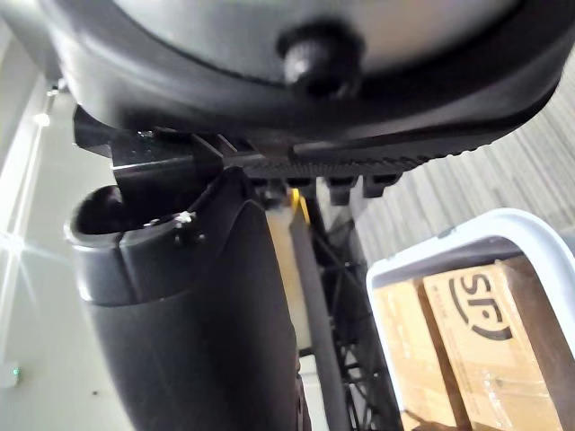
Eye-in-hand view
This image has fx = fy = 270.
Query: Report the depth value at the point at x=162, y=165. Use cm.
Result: 6.2 cm
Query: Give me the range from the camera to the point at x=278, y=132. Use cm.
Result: 6.1 cm
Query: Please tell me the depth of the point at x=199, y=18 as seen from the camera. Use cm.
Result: 4.6 cm
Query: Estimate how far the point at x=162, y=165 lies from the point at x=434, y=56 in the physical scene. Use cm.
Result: 6.1 cm
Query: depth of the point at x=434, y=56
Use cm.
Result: 5.3 cm
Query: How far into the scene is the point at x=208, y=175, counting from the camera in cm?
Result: 6.7 cm
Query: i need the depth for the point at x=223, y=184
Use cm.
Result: 6.4 cm
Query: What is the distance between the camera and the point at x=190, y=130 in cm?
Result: 6.1 cm
